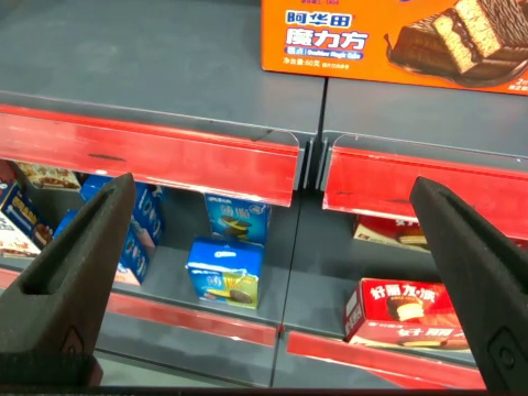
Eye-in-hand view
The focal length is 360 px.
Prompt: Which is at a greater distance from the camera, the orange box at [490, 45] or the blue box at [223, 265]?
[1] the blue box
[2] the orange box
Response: 1

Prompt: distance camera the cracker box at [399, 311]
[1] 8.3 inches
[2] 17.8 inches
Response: 2

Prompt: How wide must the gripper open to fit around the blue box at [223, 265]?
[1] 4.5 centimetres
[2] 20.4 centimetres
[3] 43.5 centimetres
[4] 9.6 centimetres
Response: 4

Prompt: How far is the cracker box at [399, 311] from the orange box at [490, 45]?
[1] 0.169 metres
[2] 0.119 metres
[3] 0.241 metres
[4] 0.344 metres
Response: 4

